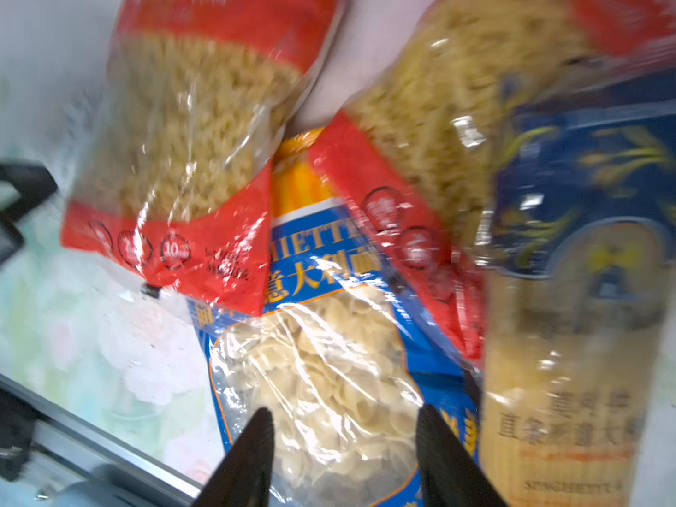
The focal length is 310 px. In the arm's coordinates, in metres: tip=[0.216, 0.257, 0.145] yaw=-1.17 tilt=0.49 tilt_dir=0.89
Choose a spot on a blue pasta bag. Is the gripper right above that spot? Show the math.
Blue pasta bag: at (338, 361)
Spot straight below the gripper: (373, 332)
Gap right in the image ≈ -0.020 m
Gap up in the image ≈ -0.016 m
Image right, in the arm's axes = (cos(yaw), sin(yaw)) = (cos(-1.17), sin(-1.17)) = (0.390, -0.921)
Image up, in the arm's axes = (-sin(yaw), cos(yaw)) = (0.921, 0.390)
Move = gap right · image right + gap up · image up = -0.020 · (0.390, -0.921) + (-0.016) · (0.921, 0.390) = (-0.023, 0.012) m
Target = tip + move = (0.216, 0.257) + (-0.023, 0.012) = (0.193, 0.269) m
Distance to move = √((-0.023)² + 0.012²) = 0.026 m
Lined up (within 0.02 m)? 0.026 ≥ 0.02, so no
